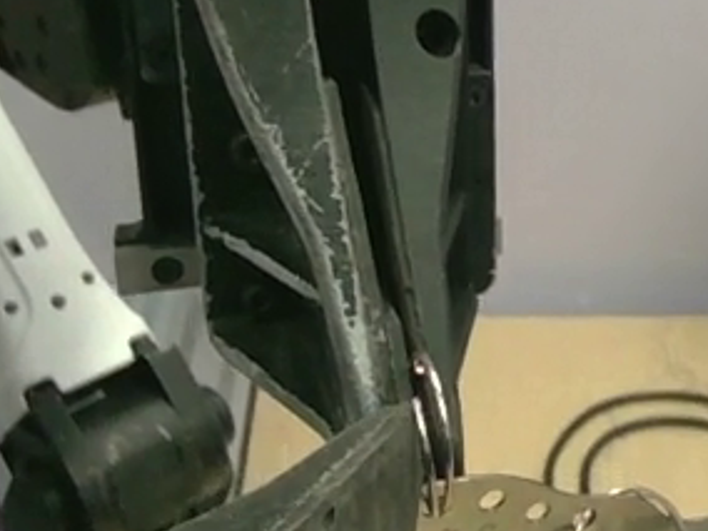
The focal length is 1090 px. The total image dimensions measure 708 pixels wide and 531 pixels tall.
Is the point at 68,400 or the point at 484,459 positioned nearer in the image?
the point at 68,400

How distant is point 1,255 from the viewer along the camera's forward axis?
1.667 feet

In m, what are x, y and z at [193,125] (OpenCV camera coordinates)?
(-0.028, -0.026, 0.212)

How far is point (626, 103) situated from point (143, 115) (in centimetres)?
57.5

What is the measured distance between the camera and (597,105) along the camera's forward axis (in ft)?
2.454

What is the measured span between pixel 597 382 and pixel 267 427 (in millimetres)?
219

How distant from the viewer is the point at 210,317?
0.227 metres

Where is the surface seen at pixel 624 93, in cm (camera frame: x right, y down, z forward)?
(18.9, -12.1, 74.3)

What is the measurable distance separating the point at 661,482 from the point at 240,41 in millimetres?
545

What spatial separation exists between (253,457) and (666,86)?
0.370 meters

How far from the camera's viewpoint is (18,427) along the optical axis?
50.5cm

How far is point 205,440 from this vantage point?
0.518m

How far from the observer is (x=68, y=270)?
0.520 meters

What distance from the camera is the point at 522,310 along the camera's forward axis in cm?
83.8

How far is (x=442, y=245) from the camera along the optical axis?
0.597 feet

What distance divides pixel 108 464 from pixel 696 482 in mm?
356

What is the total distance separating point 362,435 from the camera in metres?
0.123

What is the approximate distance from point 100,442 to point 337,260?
0.343 meters

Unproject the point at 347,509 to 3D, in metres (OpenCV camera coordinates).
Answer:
(0.000, 0.023, 0.108)
